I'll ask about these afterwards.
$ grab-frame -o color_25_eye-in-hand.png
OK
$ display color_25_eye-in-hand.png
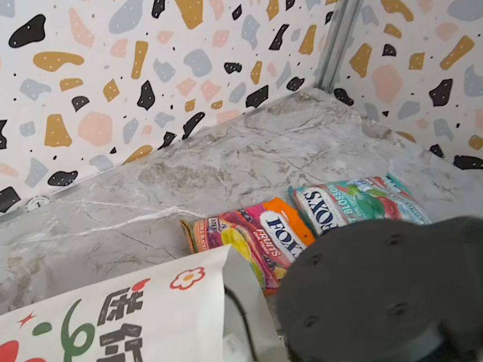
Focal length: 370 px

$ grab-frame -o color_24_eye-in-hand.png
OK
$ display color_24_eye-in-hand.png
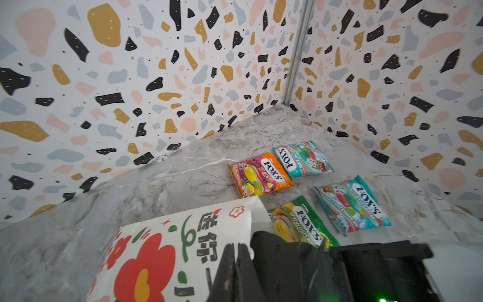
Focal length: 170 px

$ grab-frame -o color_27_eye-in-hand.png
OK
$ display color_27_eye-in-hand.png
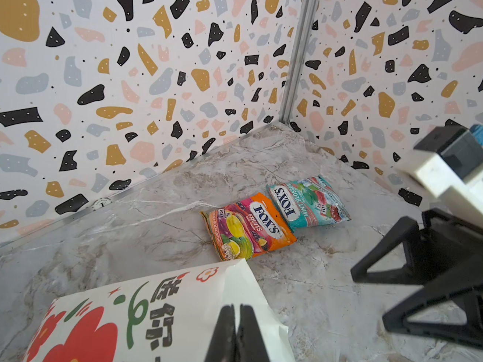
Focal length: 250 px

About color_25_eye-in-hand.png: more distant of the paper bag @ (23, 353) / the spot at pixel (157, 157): The spot at pixel (157, 157)
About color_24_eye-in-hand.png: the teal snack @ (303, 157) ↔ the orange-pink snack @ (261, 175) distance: 5.8in
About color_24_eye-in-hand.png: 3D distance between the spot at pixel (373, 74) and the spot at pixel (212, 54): 20.6in
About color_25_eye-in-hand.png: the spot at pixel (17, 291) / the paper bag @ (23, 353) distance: 11.4in
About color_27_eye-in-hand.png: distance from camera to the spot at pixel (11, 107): 14.5in
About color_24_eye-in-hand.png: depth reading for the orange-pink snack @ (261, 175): 18.8in
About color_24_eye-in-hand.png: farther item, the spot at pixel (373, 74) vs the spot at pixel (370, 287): The spot at pixel (373, 74)
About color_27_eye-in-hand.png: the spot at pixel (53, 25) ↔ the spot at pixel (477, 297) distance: 21.8in
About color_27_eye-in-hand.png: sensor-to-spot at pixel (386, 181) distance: 27.8in
